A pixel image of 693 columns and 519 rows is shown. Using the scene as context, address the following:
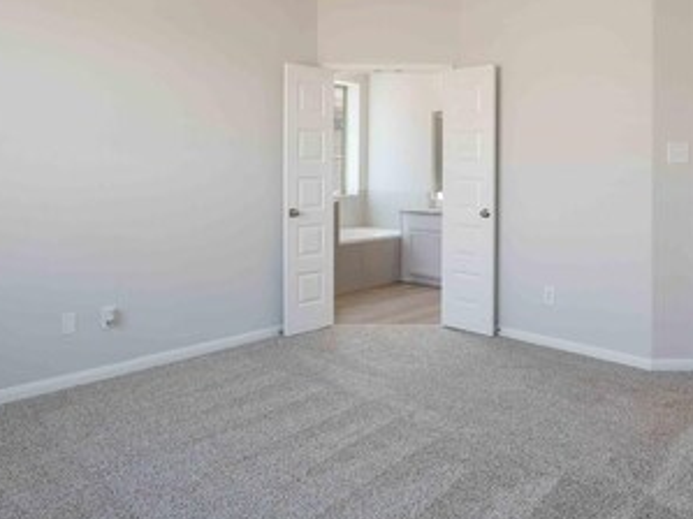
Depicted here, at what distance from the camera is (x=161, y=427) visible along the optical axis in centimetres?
320

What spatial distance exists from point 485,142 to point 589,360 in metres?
1.67

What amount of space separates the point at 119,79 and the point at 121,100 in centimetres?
13

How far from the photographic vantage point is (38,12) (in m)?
3.35

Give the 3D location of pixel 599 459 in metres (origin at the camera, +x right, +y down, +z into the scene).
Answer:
(1.08, 0.83, 2.75)

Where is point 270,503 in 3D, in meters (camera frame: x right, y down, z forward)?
(-0.28, 0.89, 2.47)

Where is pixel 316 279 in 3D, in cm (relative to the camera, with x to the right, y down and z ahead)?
(-22, 12, 492)

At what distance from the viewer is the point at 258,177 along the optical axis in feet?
14.8

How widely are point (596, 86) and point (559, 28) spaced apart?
1.65 feet

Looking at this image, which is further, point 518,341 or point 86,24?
point 518,341

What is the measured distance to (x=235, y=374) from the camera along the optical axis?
155 inches

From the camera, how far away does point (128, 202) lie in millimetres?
3881

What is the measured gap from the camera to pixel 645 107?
12.2ft

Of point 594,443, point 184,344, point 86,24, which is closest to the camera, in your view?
point 594,443

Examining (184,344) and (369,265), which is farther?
(369,265)

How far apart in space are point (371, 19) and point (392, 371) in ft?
8.77

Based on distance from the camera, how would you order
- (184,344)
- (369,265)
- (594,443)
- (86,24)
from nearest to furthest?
(594,443) < (86,24) < (184,344) < (369,265)

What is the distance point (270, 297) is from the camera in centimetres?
471

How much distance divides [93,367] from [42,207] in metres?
1.00

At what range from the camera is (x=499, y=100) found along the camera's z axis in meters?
4.51

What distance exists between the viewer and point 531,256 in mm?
4476

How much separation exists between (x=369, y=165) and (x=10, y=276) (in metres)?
4.92

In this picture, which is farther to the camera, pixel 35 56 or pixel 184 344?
pixel 184 344
